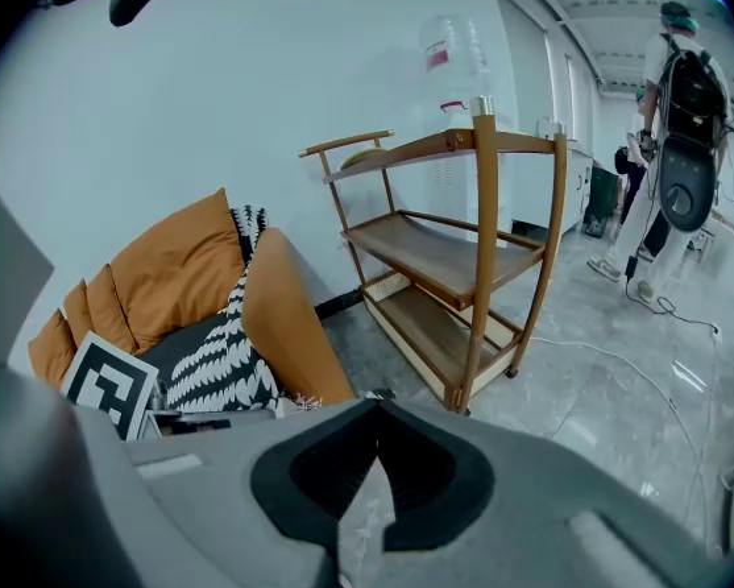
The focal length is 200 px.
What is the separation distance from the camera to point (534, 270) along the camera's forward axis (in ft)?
3.158

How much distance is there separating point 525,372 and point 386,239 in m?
0.663

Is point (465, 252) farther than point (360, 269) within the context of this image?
No

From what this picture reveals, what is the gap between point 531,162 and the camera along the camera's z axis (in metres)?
0.948

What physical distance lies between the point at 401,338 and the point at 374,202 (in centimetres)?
61.1

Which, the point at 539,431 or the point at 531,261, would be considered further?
the point at 539,431

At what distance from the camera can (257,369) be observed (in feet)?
0.745

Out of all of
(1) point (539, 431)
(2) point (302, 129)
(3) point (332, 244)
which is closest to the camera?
(1) point (539, 431)

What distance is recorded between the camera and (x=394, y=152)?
25.3 centimetres

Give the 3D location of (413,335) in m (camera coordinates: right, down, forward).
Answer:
(0.187, 0.169, 0.787)

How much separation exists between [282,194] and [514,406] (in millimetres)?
1104

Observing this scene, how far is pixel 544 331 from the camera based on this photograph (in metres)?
0.647

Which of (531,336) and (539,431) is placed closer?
(539,431)

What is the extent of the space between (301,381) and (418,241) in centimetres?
46.6

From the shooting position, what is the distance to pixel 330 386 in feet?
0.977

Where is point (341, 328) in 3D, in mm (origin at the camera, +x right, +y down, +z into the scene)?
(-123, 169, 962)

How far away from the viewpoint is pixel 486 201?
0.617 ft

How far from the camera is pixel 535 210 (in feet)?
3.515

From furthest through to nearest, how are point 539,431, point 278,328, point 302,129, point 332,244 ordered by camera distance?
point 332,244 → point 302,129 → point 539,431 → point 278,328

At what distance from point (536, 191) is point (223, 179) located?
1.737m

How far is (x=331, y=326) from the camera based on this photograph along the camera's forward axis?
3.268 ft

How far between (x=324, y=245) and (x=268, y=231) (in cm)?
27.2

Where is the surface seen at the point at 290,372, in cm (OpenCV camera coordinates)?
(-10.5, 10.5, 25.3)
